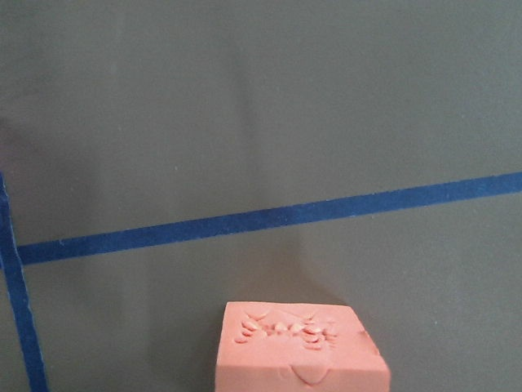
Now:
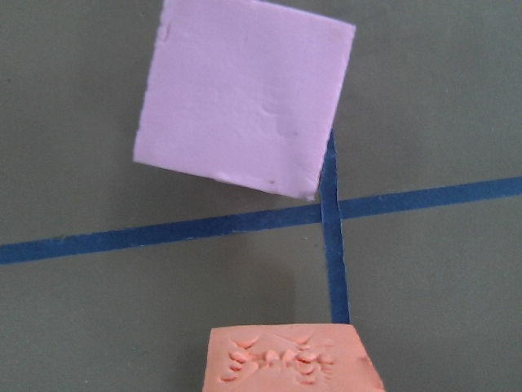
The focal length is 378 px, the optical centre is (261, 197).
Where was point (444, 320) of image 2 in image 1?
[147, 370]
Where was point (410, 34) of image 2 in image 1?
[75, 73]
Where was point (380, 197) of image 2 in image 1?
[61, 241]
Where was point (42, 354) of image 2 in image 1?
out of view
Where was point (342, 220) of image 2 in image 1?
[24, 266]
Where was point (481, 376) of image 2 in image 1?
out of view
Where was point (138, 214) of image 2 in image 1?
out of view
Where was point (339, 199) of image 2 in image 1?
[18, 245]
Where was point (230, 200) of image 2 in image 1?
out of view
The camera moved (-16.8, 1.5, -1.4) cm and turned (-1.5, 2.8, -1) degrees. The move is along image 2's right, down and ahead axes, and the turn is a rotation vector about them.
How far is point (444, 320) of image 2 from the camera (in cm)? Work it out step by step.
In image 1: (147, 370)
Lens distortion: small
Corrected for the turn = (147, 370) rotated by (1.5, -2.8, 1) degrees = (125, 359)
Parallax in x = 125 − 444 = -319 px
Pixels from centre = 125 − 261 = -136 px
Depth = (focal length × move right − pixels from centre × move ahead) / parallax = (378 × (-16.8) − (-136) × (-1.4)) / (-319) = (-6350.4 − 190.4) / (-319) = -6540.8 / (-319) = 20.5 cm
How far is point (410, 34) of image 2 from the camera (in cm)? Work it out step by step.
In image 1: (75, 73)
Lens distortion: small
Corrected for the turn = (75, 73) rotated by (1.5, -2.8, 1) degrees = (52, 55)
Parallax in x = 52 − 410 = -358 px
Pixels from centre = 52 − 261 = -209 px
Depth = (focal length × move right − pixels from centre × move ahead) / parallax = (378 × (-16.8) − (-209) × (-1.4)) / (-358) = (-6350.4 − 292.6) / (-358) = -6643 / (-358) = 18.6 cm
